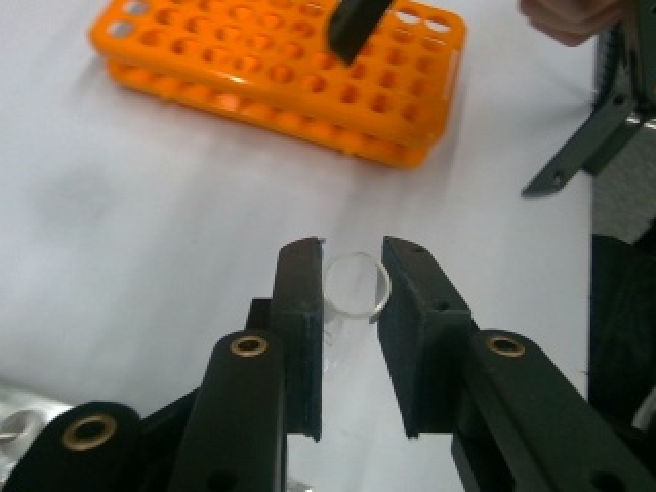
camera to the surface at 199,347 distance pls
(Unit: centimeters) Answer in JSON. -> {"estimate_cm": 25.4}
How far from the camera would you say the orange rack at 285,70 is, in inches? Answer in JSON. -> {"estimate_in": 11.5}
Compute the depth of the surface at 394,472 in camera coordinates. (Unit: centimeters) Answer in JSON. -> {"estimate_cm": 23.9}
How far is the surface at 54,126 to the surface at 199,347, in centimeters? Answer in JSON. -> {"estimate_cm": 19.5}
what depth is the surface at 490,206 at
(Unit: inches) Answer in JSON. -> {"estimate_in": 12.6}
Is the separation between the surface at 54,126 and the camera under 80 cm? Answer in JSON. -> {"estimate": true}
